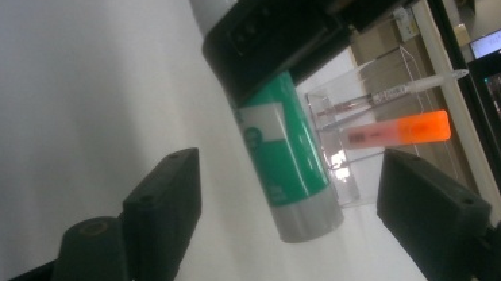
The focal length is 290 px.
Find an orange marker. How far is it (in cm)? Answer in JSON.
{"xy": [424, 127], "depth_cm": 24.2}
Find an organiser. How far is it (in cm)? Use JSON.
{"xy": [353, 164], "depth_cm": 28.4}
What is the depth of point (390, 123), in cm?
25.9
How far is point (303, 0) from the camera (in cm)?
7.4
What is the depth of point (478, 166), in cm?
141.4
